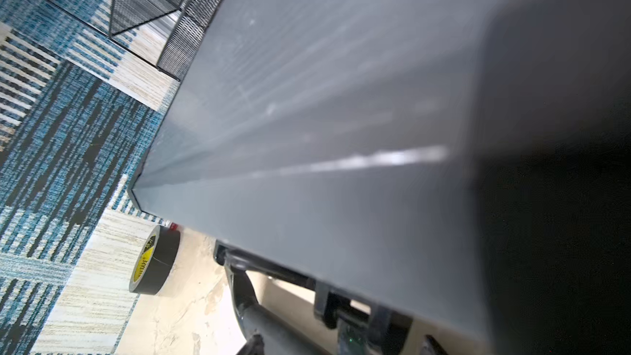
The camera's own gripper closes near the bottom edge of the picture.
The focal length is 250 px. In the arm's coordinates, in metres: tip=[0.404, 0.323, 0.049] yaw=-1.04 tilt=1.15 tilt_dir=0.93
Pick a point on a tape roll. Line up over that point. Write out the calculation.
Tape roll: pixel (155, 259)
Spot straight below the gripper: (342, 348)
Error right in the image: about -0.386 m
Error up in the image: about 0.122 m
Image right, in the arm's axes = (cos(yaw), sin(yaw)) = (cos(-1.04), sin(-1.04)) = (0.506, -0.862)
Image up, in the arm's axes = (-sin(yaw), cos(yaw)) = (0.862, 0.506)
Move = error right * image right + error up * image up = -0.386 * (0.506, -0.862) + 0.122 * (0.862, 0.506) = (-0.090, 0.394) m
Goal = tip + move = (0.404, 0.323) + (-0.090, 0.394) = (0.314, 0.717) m
Length of the move = sqrt((-0.090)^2 + 0.394^2) = 0.404 m
Already lined up (within 0.02 m)? 0.404 >= 0.02, so no
